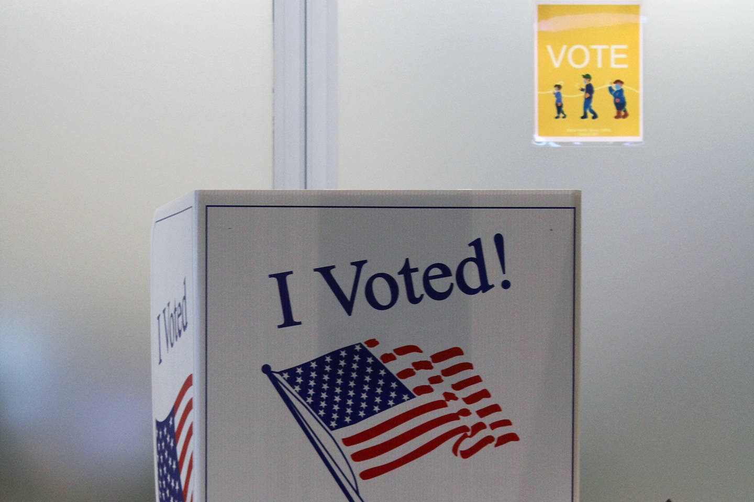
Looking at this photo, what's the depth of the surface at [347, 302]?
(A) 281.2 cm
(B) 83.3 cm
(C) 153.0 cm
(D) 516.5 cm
B

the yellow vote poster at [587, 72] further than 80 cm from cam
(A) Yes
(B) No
A

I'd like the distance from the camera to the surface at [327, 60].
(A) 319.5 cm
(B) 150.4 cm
B

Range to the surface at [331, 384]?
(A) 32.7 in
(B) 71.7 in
A

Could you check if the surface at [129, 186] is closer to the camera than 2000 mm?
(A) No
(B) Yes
B

